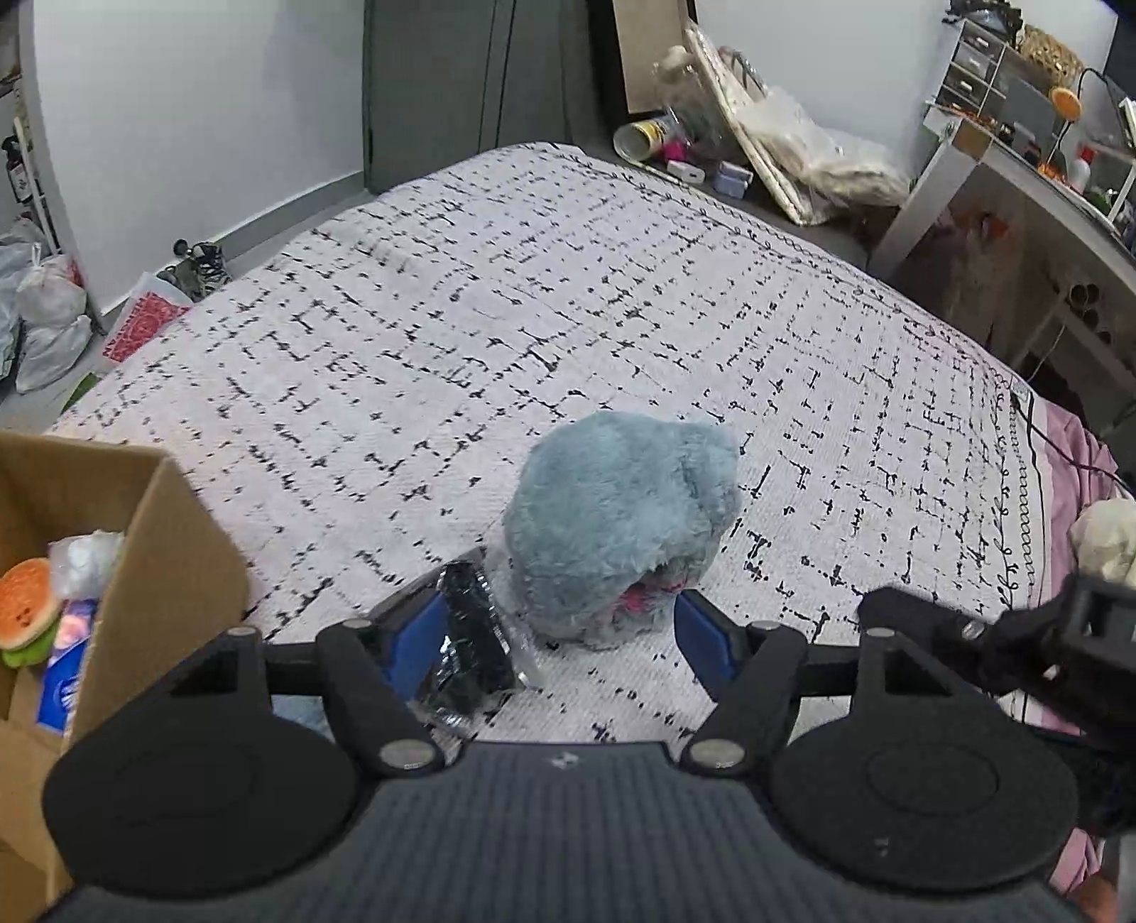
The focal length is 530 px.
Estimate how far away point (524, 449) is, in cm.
27.3
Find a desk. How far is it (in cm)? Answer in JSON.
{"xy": [926, 211], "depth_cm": 47.1}
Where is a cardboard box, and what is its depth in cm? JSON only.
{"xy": [143, 554], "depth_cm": 12.8}
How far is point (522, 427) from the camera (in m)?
0.282
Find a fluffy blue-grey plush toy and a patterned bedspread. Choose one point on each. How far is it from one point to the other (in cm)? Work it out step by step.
Fluffy blue-grey plush toy: at (617, 526), depth ≈ 17.5 cm
Patterned bedspread: at (498, 319), depth ≈ 33.7 cm
Difference in the image plane ≈ 13.4 cm
Depth difference = 33.7 − 17.5 = 16.2 cm
Total distance = √(difference in the image plane² + depth difference²) = √(13.4² + 16.2²) = 21.0 cm
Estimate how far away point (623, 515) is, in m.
0.176
